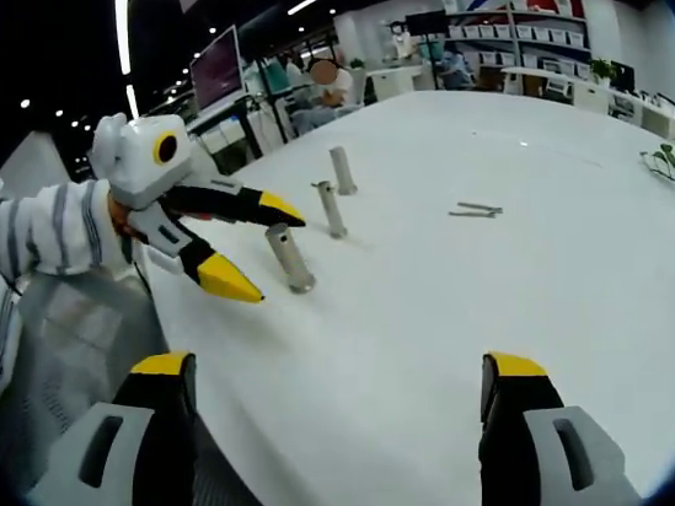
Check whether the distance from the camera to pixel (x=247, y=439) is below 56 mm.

nope

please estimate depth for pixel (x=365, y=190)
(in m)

0.346

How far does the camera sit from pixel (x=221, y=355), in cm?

19.7

